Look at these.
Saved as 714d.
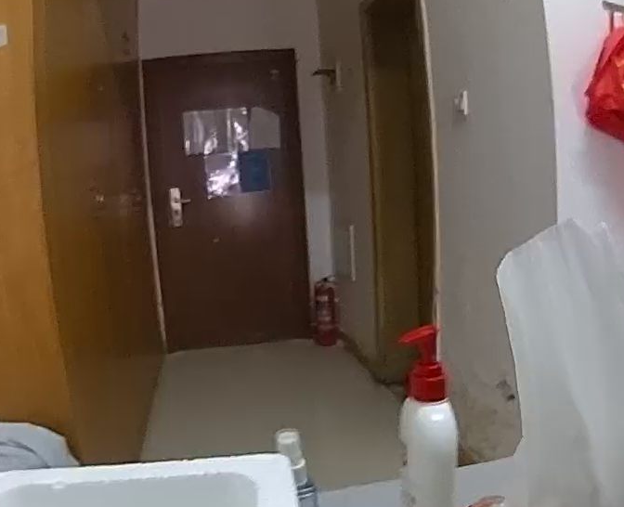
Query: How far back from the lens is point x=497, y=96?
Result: 1.64 metres.
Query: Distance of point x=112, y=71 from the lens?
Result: 2.52 metres.
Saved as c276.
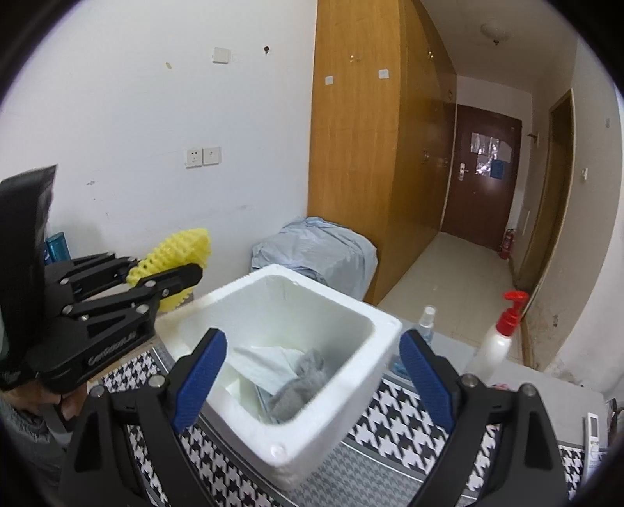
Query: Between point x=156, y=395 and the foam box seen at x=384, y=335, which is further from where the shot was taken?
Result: The foam box seen at x=384, y=335.
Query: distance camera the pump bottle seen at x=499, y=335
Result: 0.21 metres.
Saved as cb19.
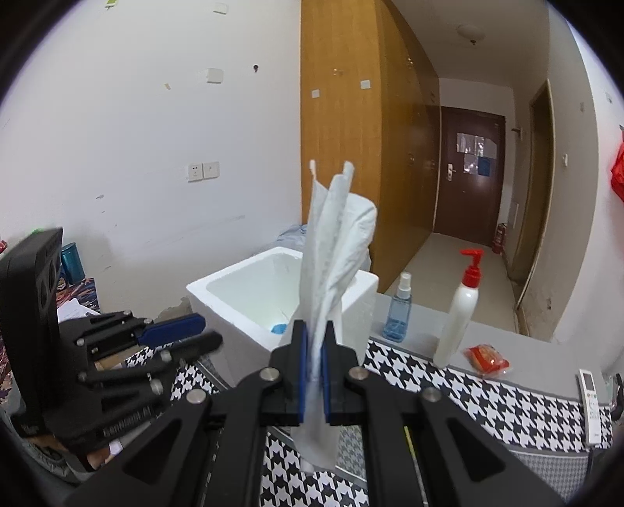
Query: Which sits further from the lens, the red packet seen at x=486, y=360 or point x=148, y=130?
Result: Point x=148, y=130.
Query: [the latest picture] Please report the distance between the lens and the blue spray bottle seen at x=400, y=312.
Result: 0.39 metres.
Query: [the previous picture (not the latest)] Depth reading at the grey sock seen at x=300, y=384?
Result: 0.19 metres.
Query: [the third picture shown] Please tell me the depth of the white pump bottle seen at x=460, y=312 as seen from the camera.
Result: 0.29 metres.
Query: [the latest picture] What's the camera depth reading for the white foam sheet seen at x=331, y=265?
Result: 0.11 metres.
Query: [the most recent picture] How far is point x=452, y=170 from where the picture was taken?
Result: 2.93 metres.
